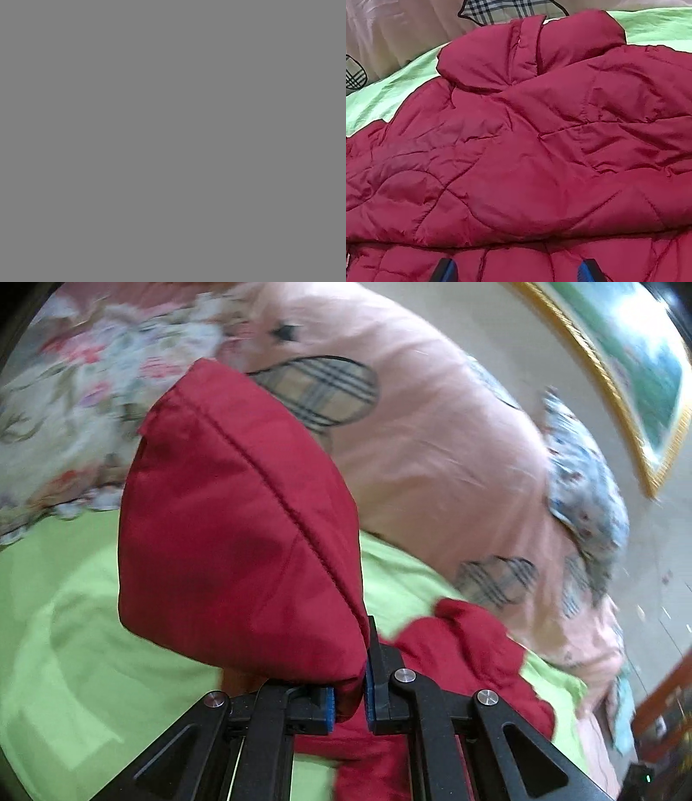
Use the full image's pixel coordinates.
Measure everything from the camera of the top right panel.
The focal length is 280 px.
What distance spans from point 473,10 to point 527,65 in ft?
0.61

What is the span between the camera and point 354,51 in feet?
1.67

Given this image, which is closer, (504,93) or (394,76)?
(504,93)

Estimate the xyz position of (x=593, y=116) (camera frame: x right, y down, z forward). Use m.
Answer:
(0.060, -0.021, 0.215)

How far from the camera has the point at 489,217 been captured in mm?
192

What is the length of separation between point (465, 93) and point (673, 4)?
0.35 m

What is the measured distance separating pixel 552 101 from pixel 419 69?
343 millimetres

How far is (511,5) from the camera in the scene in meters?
0.42

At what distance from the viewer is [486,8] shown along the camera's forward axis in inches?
16.80

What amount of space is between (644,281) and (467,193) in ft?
0.47

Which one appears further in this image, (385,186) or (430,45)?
(430,45)

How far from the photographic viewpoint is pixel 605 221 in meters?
0.17

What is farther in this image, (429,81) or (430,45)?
(430,45)

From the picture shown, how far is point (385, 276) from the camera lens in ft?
0.68

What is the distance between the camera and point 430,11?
436mm

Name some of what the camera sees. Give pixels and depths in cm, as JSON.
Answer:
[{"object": "red quilted jacket", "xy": [536, 172], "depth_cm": 20.6}]

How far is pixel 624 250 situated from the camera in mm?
156

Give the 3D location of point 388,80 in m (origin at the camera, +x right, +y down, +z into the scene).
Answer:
(-0.264, -0.132, 0.508)
